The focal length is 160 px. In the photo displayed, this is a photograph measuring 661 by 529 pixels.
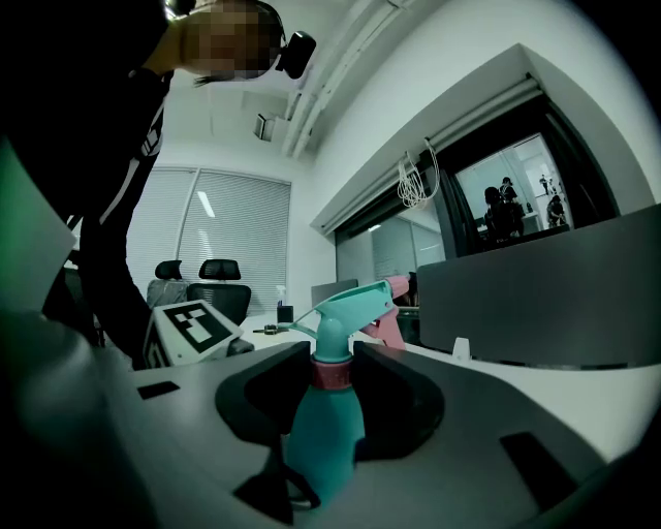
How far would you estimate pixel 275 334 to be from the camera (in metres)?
0.671

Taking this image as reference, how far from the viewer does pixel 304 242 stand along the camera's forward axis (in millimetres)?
1791

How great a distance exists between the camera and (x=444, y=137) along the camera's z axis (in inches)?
22.79

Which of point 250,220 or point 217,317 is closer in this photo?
point 217,317

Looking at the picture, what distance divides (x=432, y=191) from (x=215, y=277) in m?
1.663

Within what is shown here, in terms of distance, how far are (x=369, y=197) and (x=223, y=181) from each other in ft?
5.363

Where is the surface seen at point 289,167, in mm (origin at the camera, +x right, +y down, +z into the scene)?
(-556, -1313, 1840)

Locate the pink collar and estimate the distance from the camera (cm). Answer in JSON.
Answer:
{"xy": [331, 374], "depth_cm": 8.8}

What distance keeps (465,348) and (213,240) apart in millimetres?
1932

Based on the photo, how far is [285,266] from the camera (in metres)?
1.674

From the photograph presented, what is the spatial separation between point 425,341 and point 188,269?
1.878m

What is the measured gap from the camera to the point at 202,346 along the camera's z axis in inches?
3.88

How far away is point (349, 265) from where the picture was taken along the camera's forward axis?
6.265ft

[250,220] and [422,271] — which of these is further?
[250,220]

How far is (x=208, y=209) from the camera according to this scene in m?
1.366

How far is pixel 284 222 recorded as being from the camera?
173.6 centimetres

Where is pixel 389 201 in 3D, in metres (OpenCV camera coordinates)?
(0.522, -0.578, 1.291)
